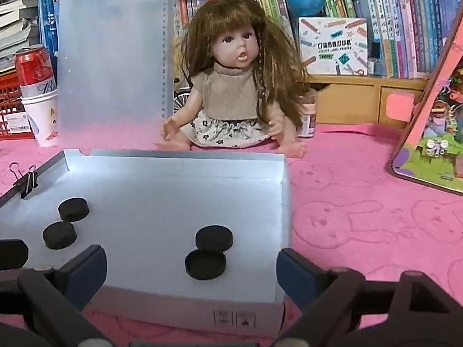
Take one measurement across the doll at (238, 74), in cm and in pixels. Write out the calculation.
Physical size ≈ 18.5 cm
Opposite edges: (183, 71), (304, 78)
Size in pixels = √((304 − 183)² + (78 − 71)²) = 121 px
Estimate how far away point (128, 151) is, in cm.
42.8
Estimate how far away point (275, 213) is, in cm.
33.0
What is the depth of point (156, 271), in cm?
27.0
